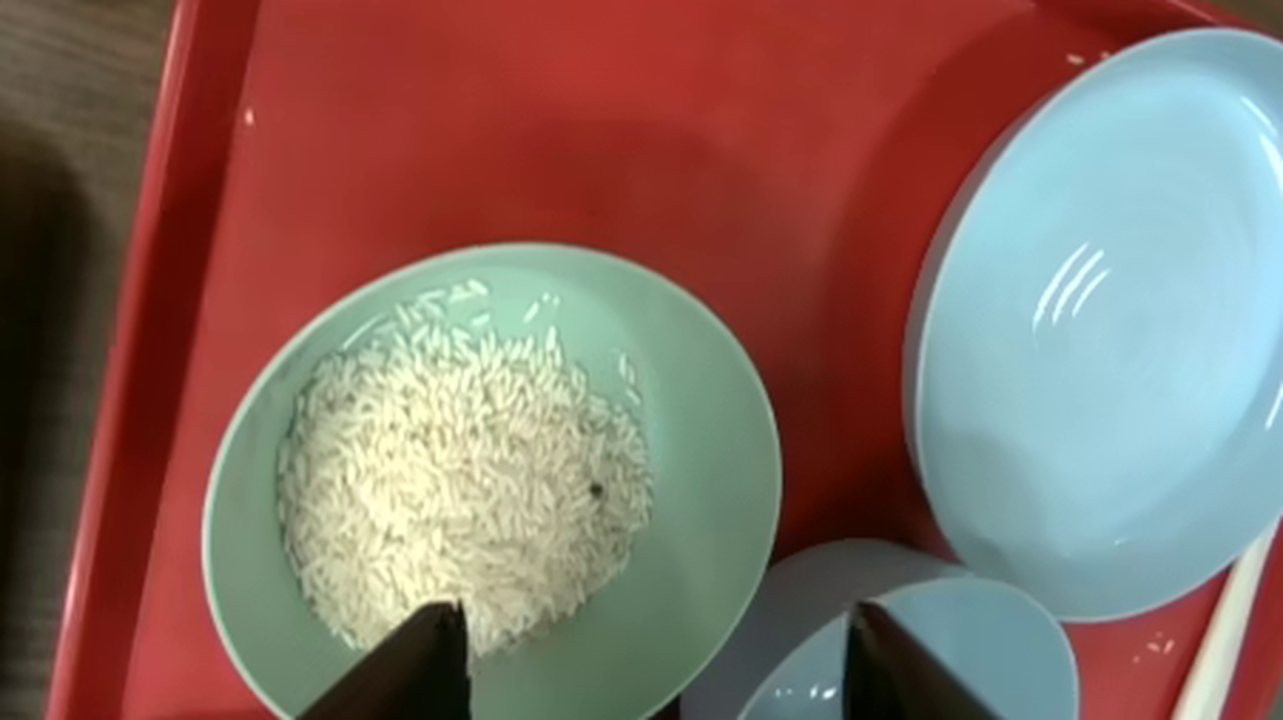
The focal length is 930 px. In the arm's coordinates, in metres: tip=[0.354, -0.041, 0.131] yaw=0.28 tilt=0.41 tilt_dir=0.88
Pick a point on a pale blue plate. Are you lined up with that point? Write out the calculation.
Pale blue plate: at (1150, 291)
Where the gripper would land: (466, 342)
Gap right in the image ≈ 0.219 m
Gap up in the image ≈ -0.001 m
Image right, in the arm's axes = (cos(yaw), sin(yaw)) = (cos(0.28), sin(0.28)) = (0.961, 0.276)
Image up, in the arm's axes = (-sin(yaw), cos(yaw)) = (-0.276, 0.961)
Move = gap right × image right + gap up × image up = 0.219 × (0.961, 0.276) + (-0.001) × (-0.276, 0.961) = (0.211, 0.059) m
Goal = tip + move = (0.354, -0.041) + (0.211, 0.059) = (0.565, 0.018) m
Distance to move = √(0.211² + 0.059²) = 0.219 m
Lined up (within 0.02 m)? 0.219 ≥ 0.02, so no
